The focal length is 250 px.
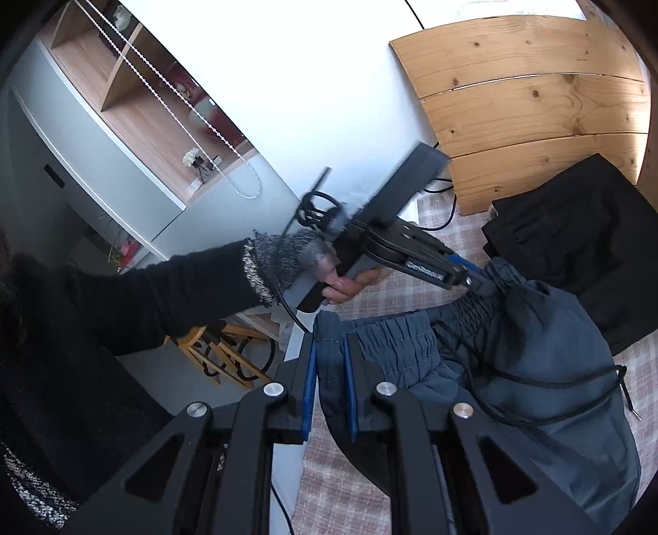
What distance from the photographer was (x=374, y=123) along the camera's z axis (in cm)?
33.6

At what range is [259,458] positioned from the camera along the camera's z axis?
1.86 inches

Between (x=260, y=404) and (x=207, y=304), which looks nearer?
(x=260, y=404)

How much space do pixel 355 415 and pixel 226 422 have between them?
0.039 meters

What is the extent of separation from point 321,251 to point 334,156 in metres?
0.244

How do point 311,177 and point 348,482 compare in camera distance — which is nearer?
point 348,482

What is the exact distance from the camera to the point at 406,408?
0.206 ft

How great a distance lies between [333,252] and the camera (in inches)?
8.82

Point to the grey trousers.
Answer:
[534, 370]

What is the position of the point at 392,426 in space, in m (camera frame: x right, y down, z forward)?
(0.017, 0.042, 0.060)

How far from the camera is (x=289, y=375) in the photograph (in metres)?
0.085

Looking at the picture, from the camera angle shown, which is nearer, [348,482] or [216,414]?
[216,414]

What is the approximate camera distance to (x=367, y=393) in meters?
0.074

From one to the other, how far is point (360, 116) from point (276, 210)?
270mm

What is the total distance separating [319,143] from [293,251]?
0.241m

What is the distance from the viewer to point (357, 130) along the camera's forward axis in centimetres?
35.1

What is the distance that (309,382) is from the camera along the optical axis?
0.083 m

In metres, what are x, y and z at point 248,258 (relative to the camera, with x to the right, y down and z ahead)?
(-0.082, -0.017, 0.244)
